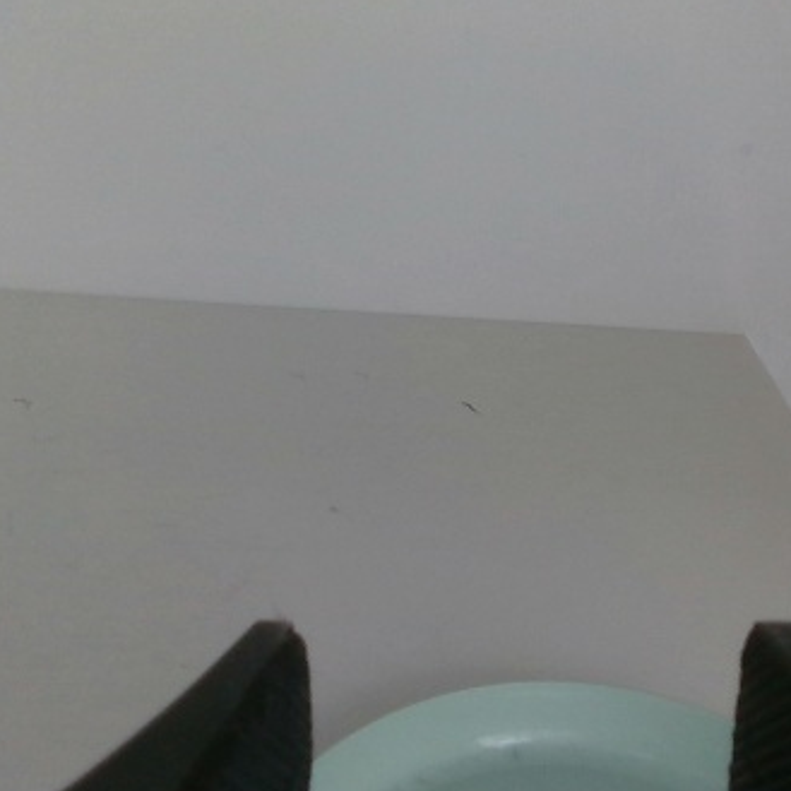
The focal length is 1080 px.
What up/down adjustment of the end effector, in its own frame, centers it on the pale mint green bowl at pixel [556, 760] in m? 0.143 down
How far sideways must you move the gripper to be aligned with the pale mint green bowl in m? 0.020 to the right
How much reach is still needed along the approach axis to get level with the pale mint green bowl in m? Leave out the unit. 0.174
